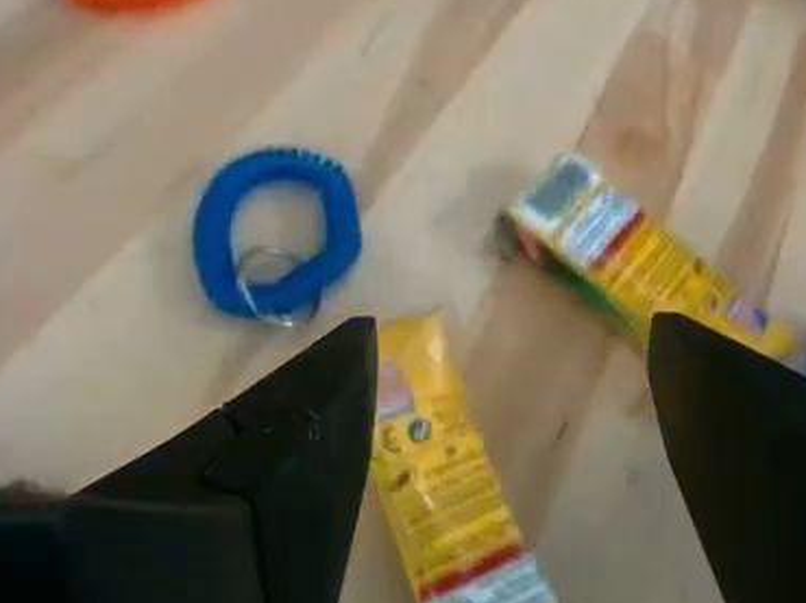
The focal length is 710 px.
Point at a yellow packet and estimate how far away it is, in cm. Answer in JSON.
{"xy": [482, 591], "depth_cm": 15.0}
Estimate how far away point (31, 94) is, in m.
0.204
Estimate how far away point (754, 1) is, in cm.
34.1
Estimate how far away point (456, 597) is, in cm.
14.8
